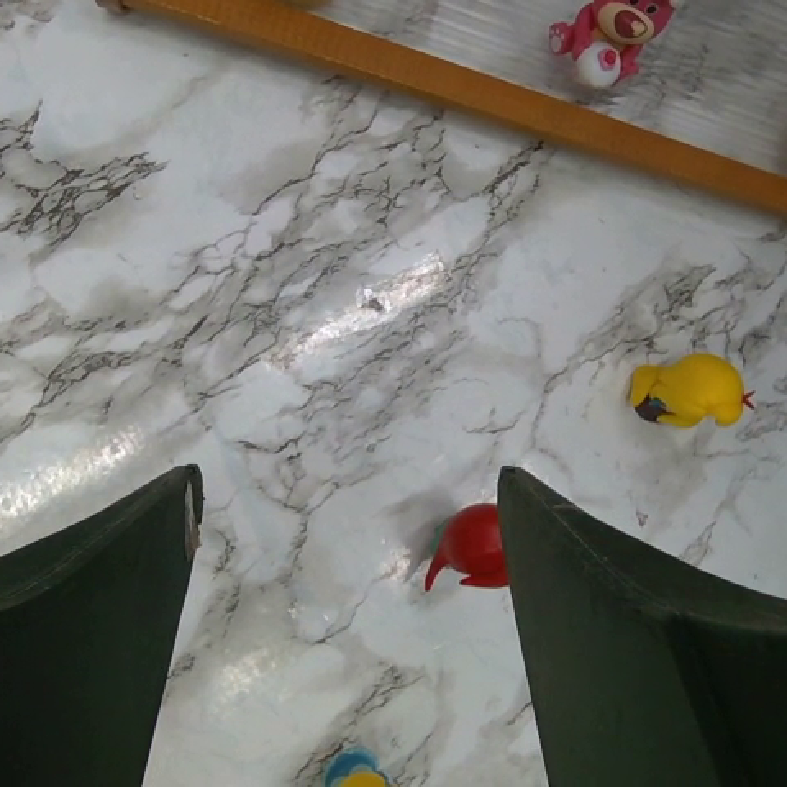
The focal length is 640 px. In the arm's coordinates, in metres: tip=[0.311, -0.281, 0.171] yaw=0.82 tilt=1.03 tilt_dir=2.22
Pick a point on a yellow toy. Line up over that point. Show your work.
Yellow toy: at (692, 389)
Where the gripper would land: (272, 486)
Gap right in the picture ≈ 0.195 m
Gap up in the picture ≈ 0.043 m
Picture right, in the arm's axes = (cos(yaw), sin(yaw)) = (cos(0.82), sin(0.82)) = (0.682, 0.731)
Picture up, in the arm's axes = (-sin(yaw), cos(yaw)) = (-0.731, 0.682)
Move = gap right * picture right + gap up * picture up = 0.195 * (0.682, 0.731) + 0.043 * (-0.731, 0.682) = (0.102, 0.172) m
Goal = tip + move = (0.311, -0.281) + (0.102, 0.172) = (0.413, -0.109) m
Length of the move = sqrt(0.102^2 + 0.172^2) = 0.200 m
Already lined up (within 0.02 m)? 0.200 >= 0.02, so no
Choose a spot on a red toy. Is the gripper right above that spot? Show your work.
Red toy: at (471, 545)
Where the gripper would land: (272, 486)
Gap right in the picture ≈ 0.079 m
Gap up in the picture ≈ -0.026 m
Picture right, in the arm's axes = (cos(yaw), sin(yaw)) = (cos(0.82), sin(0.82)) = (0.682, 0.731)
Picture up, in the arm's axes = (-sin(yaw), cos(yaw)) = (-0.731, 0.682)
Move = gap right * picture right + gap up * picture up = 0.079 * (0.682, 0.731) + (-0.026) * (-0.731, 0.682) = (0.073, 0.040) m
Goal = tip + move = (0.311, -0.281) + (0.073, 0.040) = (0.384, -0.241) m
Length of the move = sqrt(0.073^2 + 0.040^2) = 0.083 m
Lined up (within 0.02 m)? 0.083 >= 0.02, so no
